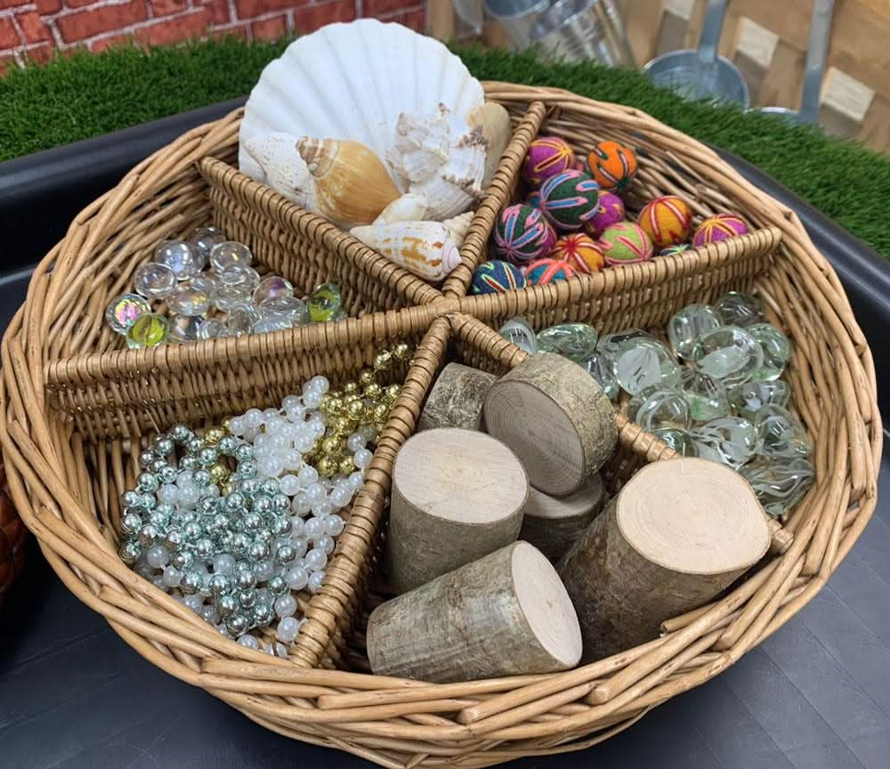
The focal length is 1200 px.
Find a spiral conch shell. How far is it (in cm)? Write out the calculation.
Pixel: (440, 161)
Edges: (415, 115), (465, 210)
Apparent size = sqrt((465 - 415)**2 + (210 - 115)**2) = 107 px
True size ~ 5.4 cm
Depth = focal length * true size / apparent size = 1200 * 5.4 / 107 = 60.6 cm
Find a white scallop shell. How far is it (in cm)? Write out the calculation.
Pixel: (354, 86)
Edges: (244, 111), (463, 63)
Apparent size = sqrt((463 - 244)**2 + (111 - 63)**2) = 224 px
True size ~ 12.0 cm
Depth = focal length * true size / apparent size = 1200 * 12.0 / 224 = 64.3 cm
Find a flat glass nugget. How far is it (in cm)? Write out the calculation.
Pixel: (779, 481)
Edges: (742, 476), (812, 484)
Apparent size = sqrt((812 - 742)**2 + (484 - 476)**2) = 70 px
True size ~ 3.1 cm
Depth = focal length * true size / apparent size = 1200 * 3.1 / 70 = 53.1 cm
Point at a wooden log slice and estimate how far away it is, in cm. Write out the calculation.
Pixel: (479, 622)
Edges: (368, 643), (571, 606)
Apparent size = sqrt((571 - 368)**2 + (643 - 606)**2) = 206 px
True size ~ 7.7 cm
Depth = focal length * true size / apparent size = 1200 * 7.7 / 206 = 44.9 cm
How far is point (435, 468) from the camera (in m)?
0.473
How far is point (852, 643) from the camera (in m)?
0.536
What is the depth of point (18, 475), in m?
0.507
